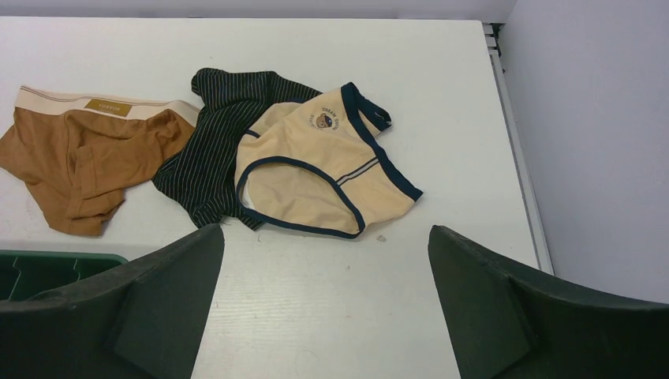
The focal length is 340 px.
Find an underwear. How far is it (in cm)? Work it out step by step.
Position in the image: (319, 181)
Edges: (239, 203), (377, 144)
Span in pixels = √((377 − 239)² + (203 − 144)²) = 150 px
Real span ≈ 18.6 cm
Depth = focal length × real span ÷ span in pixels = 340 × 18.6 ÷ 150 = 42.2 cm
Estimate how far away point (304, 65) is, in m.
0.528
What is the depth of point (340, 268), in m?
0.395
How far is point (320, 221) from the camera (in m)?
0.400
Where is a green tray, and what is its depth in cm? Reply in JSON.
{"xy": [35, 272], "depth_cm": 34.3}
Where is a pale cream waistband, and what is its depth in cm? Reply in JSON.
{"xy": [47, 103], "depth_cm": 49.3}
